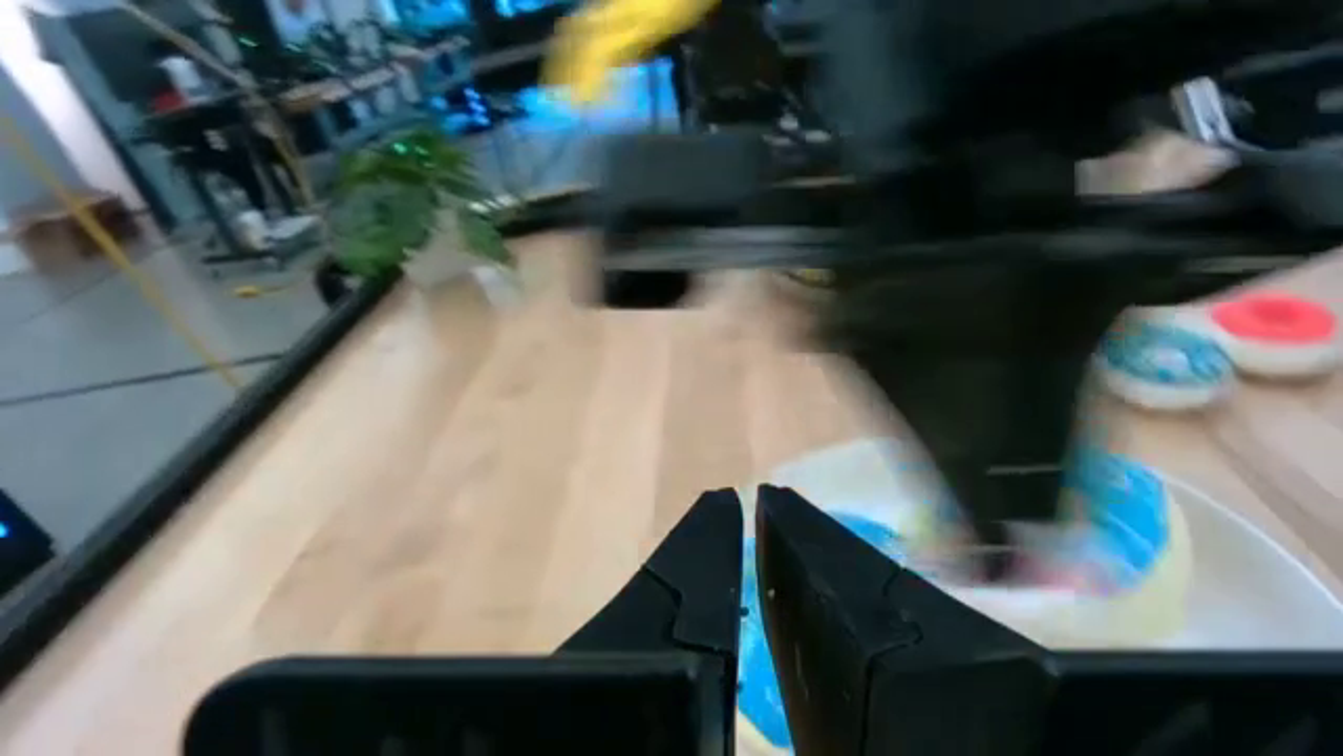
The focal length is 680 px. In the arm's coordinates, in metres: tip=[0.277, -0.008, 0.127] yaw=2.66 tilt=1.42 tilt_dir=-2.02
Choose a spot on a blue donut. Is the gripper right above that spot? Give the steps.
Blue donut: pixel (1163, 355)
Where the gripper would land: below the image
Error right in the image ~ 0.192 m
Error up in the image ~ 0.185 m
Image right, in the arm's axes = (cos(yaw), sin(yaw)) = (cos(2.66), sin(2.66)) = (-0.886, 0.463)
Image up, in the arm's axes = (-sin(yaw), cos(yaw)) = (-0.463, -0.886)
Move = error right * image right + error up * image up = 0.192 * (-0.886, 0.463) + 0.185 * (-0.463, -0.886) = (-0.256, -0.075) m
Target = tip + move = (0.277, -0.008) + (-0.256, -0.075) = (0.021, -0.083) m
Distance to move = sqrt((-0.256)**2 + (-0.075)**2) = 0.267 m
Lined up (within 0.02 m)? 0.267 >= 0.02, so no
